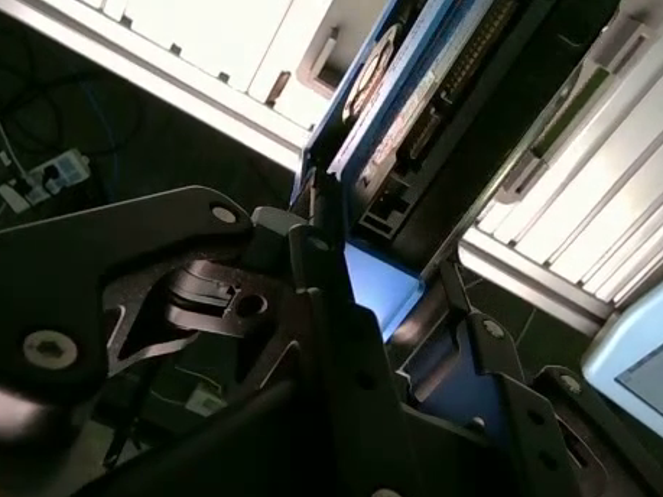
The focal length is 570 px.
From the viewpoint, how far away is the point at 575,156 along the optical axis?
0.461 metres

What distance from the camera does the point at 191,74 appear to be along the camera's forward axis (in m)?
0.442

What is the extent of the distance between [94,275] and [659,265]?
0.535 m

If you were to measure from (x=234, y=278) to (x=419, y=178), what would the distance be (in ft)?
0.168

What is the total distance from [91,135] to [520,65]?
53.53 inches

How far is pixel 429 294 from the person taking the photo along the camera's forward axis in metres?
0.136

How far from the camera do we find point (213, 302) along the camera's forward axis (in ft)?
0.351

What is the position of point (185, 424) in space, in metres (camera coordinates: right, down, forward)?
(-0.444, 0.535, 1.717)

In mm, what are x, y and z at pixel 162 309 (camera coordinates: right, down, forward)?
(-31, 11, 103)

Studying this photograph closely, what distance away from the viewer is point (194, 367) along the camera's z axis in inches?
63.82

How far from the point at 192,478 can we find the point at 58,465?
0.016 meters

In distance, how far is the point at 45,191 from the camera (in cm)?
137.0

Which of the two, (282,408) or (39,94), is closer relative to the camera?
(282,408)

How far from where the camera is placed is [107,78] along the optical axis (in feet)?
4.162

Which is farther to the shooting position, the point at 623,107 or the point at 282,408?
the point at 623,107

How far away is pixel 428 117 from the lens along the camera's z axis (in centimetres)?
12.9

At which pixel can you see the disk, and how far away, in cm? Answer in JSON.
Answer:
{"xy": [431, 93], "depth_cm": 12.7}

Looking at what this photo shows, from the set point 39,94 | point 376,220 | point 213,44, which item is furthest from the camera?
point 39,94
